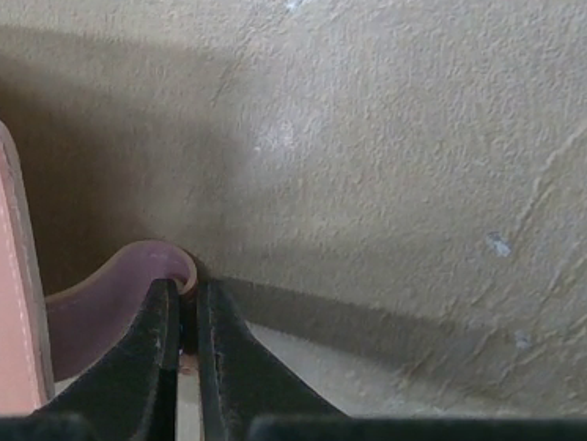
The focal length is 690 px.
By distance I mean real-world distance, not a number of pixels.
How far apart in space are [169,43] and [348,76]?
0.035 metres

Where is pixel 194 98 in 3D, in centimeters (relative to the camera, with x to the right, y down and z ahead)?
(-1.9, -2.3, 13.0)

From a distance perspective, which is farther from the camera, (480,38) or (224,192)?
(224,192)

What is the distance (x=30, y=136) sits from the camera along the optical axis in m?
0.148

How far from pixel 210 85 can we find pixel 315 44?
0.073 feet

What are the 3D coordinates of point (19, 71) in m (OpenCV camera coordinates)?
(-0.059, -0.032, 0.142)

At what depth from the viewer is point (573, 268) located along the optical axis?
0.120 meters

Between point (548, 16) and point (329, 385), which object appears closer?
point (548, 16)

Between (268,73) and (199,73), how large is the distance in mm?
14

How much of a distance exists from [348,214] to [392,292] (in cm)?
1.7

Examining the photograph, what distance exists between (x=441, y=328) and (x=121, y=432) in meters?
0.078

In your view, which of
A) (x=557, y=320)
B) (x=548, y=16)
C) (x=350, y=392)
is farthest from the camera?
(x=350, y=392)

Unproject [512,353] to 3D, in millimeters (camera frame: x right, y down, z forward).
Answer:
(39, 24, 131)

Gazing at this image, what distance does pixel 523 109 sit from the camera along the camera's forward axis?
0.111 meters

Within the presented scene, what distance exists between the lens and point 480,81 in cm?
11.1

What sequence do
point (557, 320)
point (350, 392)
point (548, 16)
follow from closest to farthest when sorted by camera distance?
1. point (548, 16)
2. point (557, 320)
3. point (350, 392)

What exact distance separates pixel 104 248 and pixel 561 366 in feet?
0.318

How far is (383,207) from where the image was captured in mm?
127

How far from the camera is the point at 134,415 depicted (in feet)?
0.249

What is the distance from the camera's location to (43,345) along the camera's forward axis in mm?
136

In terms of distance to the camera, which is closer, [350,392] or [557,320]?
[557,320]

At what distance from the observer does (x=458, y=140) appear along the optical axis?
0.117 m

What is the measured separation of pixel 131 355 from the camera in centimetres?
9.6
